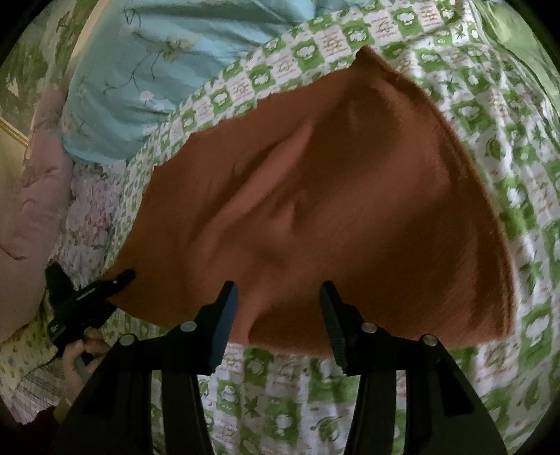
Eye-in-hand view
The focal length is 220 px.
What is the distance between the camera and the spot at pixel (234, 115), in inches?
11.6 in.

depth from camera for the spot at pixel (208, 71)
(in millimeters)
301 mm.

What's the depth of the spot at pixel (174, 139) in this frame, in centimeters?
36.5 cm.

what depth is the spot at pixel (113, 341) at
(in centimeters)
32.9 cm.

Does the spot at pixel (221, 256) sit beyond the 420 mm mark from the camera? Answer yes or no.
No.

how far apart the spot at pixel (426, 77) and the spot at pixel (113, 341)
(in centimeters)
69.3 cm.

